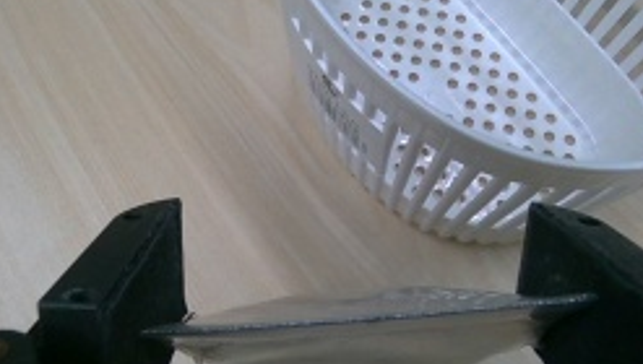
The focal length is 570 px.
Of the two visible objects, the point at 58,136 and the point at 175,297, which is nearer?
the point at 175,297

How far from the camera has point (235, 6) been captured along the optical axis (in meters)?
0.263

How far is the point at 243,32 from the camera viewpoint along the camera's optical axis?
258mm

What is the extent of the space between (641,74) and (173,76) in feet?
0.614

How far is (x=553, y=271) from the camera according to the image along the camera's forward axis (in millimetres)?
93

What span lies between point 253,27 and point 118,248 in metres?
0.195

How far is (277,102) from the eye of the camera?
0.808ft

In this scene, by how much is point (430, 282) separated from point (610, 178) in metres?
0.098

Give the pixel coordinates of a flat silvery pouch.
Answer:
(357, 341)

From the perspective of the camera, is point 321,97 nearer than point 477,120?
Yes

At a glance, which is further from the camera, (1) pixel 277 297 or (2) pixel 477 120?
(2) pixel 477 120

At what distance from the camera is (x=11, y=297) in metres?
0.215

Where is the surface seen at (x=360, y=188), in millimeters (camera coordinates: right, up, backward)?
(16, -3, -234)

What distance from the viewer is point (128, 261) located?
0.255 ft

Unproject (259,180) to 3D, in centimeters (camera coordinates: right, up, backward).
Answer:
(-2.6, 0.0, -23.4)

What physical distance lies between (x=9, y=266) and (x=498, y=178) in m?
0.188

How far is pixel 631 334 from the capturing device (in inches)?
2.85

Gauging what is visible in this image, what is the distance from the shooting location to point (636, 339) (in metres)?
0.071

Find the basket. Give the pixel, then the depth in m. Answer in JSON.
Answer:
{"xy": [423, 178], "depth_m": 0.173}
